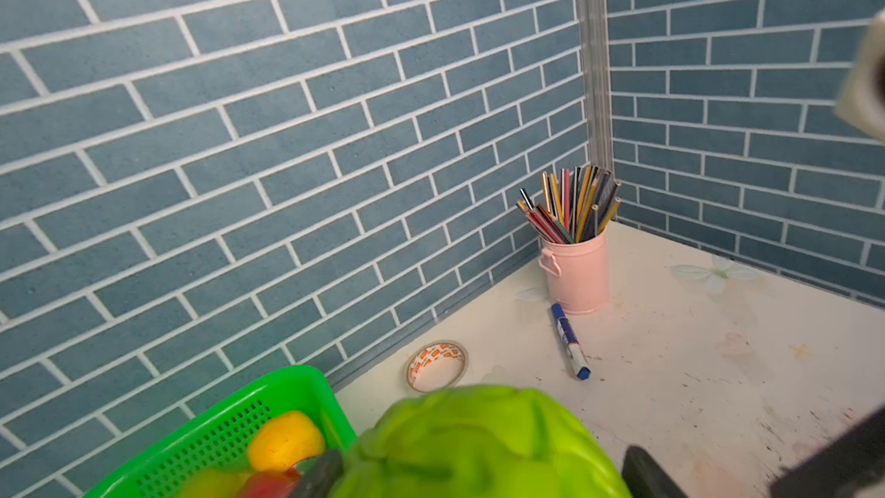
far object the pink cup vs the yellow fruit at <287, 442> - The pink cup
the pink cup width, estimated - 3.3 inches
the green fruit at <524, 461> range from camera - 2.9 inches
